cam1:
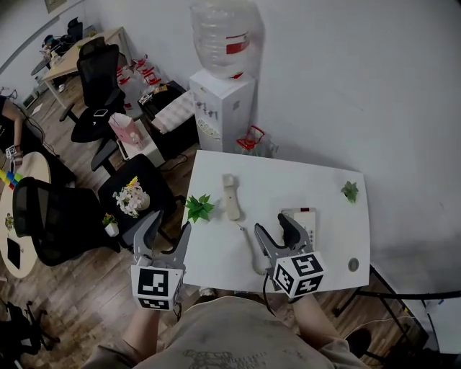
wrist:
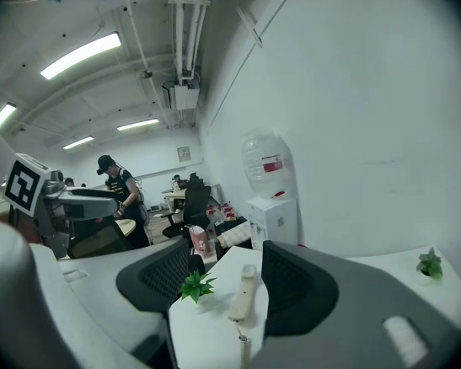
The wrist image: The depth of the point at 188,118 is 4.03 m.
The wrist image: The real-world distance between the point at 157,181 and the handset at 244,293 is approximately 4.81 m.
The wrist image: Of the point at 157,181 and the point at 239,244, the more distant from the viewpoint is the point at 157,181.
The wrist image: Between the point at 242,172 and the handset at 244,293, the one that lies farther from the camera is the point at 242,172.
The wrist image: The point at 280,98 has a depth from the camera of 0.75 m.
